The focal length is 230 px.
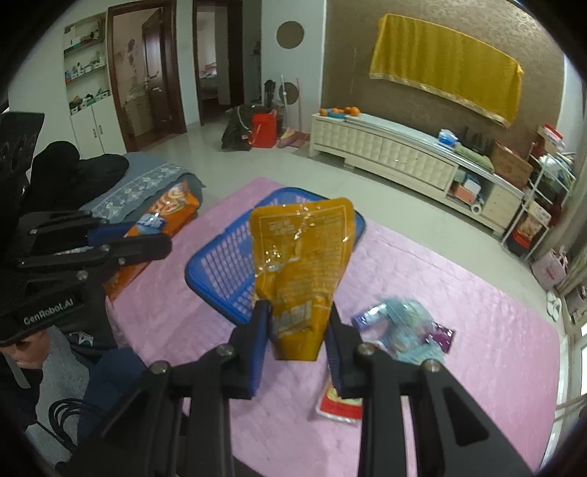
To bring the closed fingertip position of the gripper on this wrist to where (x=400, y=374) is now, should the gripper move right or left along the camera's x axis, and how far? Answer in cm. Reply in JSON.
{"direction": "right", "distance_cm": 3.5}

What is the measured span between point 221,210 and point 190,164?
1.455 meters

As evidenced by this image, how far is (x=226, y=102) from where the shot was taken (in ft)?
9.499

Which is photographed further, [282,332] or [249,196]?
[249,196]

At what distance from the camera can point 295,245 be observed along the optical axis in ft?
0.382

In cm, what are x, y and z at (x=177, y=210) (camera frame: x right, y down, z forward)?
(-7.0, -2.3, 12.0)

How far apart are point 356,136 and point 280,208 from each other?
1.535m

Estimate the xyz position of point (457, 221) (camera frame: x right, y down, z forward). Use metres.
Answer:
(1.117, -0.191, 1.239)

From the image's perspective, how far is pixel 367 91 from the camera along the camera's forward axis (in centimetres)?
137.8

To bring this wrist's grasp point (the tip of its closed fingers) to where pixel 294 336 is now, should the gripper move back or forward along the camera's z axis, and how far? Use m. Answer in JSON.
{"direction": "back", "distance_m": 0.041}

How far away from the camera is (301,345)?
8.6cm

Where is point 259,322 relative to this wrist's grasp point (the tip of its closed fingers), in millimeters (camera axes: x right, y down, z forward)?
(-16, -6, -39)

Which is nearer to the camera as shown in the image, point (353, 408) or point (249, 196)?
point (353, 408)

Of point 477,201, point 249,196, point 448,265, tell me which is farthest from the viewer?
point 477,201

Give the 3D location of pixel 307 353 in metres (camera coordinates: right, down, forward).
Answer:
(0.005, 0.043, 0.086)

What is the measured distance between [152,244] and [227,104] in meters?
3.742

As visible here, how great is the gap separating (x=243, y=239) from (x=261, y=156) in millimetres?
1559

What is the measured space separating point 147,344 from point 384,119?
1.924 metres

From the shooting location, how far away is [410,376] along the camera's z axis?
0.201ft

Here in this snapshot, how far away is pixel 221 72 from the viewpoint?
252.8 cm

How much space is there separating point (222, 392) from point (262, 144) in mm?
2014

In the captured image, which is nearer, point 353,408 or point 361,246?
point 353,408

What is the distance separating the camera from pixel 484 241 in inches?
44.02

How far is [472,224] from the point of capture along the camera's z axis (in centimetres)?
122.6

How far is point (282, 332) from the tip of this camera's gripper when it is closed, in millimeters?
38

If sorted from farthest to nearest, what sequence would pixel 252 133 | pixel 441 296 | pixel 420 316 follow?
pixel 252 133 → pixel 441 296 → pixel 420 316

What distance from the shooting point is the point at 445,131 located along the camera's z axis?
112.2 centimetres
